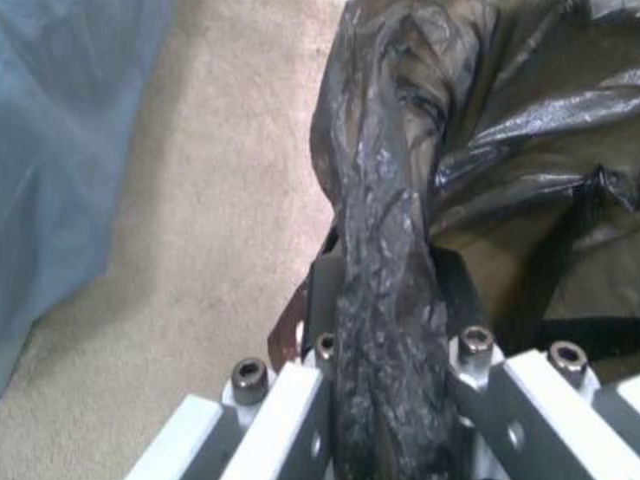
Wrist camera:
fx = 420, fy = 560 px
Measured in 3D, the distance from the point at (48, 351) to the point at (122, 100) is 22 centimetres.
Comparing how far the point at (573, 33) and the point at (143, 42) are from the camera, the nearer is the point at (573, 33).
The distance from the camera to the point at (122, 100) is 45 centimetres.
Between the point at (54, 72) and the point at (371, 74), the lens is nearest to the point at (371, 74).
